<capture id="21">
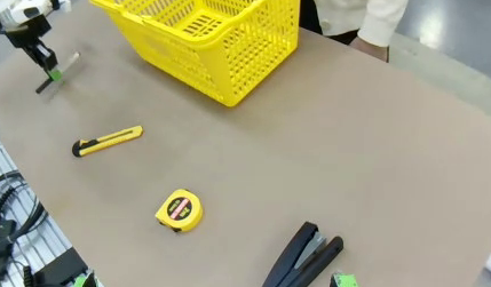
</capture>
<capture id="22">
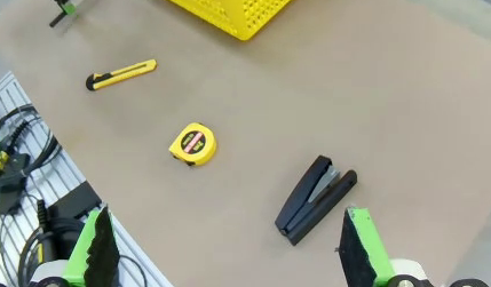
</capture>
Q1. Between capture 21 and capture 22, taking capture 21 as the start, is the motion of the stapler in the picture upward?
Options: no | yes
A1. yes

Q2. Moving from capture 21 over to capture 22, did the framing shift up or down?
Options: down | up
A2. down

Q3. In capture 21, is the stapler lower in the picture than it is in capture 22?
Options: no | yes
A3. yes

